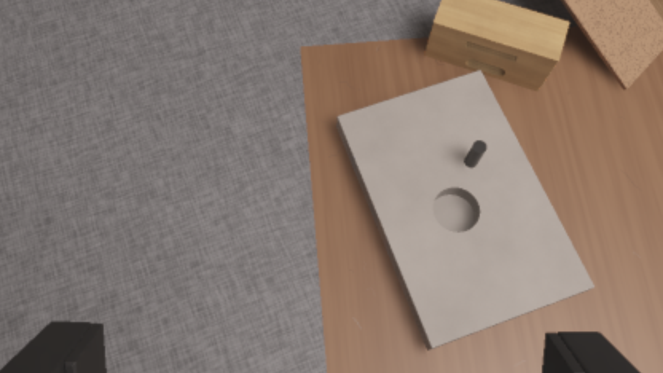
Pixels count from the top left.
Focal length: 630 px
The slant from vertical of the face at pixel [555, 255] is 90 degrees.
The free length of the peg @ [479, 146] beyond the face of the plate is 3.0 centimetres.
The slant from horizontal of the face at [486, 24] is 0 degrees.
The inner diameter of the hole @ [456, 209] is 3.5 centimetres.
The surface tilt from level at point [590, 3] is 28 degrees.
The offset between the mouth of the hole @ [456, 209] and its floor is 1.7 centimetres.
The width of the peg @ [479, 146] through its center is 1.0 centimetres.
